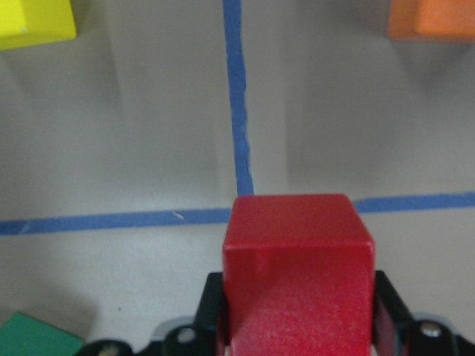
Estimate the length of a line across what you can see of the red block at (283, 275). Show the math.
True size ≈ 5.0 cm
Endpoints: (224, 275), (373, 275)
Apparent size = 373 − 224 = 149 px
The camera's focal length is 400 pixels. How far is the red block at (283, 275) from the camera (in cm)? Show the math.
Distance = focal length × true size / apparent size = 400 × 5.0 / 149 = 13.4 cm
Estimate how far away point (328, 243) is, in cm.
13.2
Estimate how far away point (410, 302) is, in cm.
25.2
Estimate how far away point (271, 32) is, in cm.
21.7
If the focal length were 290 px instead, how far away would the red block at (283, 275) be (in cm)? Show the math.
Distance = focal length × true size / apparent size = 290 × 5.0 / 149 = 9.7 cm
